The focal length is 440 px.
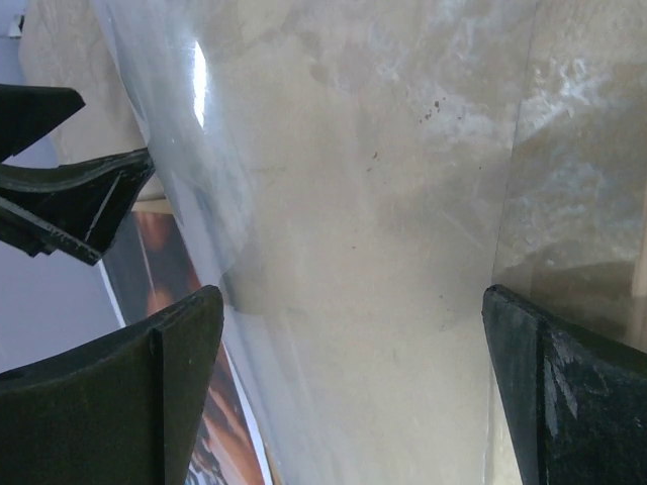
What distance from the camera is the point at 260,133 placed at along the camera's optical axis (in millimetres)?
221

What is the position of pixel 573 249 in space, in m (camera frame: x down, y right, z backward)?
(0.002, 0.073, -0.122)

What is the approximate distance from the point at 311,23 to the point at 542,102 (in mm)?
97

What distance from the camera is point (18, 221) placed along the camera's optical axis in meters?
0.24

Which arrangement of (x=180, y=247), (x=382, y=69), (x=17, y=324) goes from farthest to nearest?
(x=17, y=324) > (x=180, y=247) > (x=382, y=69)

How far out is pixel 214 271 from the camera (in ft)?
1.02

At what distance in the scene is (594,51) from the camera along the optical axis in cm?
10.4

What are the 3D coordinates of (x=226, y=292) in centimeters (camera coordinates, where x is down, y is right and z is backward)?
(3.5, -6.6, -30.8)

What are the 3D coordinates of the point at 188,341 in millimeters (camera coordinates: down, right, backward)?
(26, -36, -120)

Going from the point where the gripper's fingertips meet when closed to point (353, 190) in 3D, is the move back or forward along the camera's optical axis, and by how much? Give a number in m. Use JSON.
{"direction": "forward", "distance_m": 0.035}

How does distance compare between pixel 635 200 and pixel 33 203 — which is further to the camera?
pixel 33 203

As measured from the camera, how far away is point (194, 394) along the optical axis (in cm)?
12.5

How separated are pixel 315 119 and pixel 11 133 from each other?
245 mm

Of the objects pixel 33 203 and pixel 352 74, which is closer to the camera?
pixel 352 74

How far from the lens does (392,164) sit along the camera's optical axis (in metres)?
0.16

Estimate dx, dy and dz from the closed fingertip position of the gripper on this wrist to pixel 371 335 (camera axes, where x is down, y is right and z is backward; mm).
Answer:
(26, 12, -55)

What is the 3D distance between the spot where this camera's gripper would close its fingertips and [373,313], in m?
0.05

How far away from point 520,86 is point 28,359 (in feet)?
1.99

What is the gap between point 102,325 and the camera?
0.58 metres

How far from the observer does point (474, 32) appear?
0.13m

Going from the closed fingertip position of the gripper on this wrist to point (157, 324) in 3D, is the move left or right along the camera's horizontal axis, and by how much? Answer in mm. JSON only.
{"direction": "left", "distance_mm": 50}

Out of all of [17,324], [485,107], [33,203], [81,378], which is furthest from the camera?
[17,324]

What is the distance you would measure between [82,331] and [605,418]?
0.62m

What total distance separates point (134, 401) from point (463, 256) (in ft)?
0.36

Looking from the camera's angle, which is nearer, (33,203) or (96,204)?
(33,203)

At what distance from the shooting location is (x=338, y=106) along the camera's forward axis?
17.6 cm

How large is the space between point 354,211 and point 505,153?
0.240ft
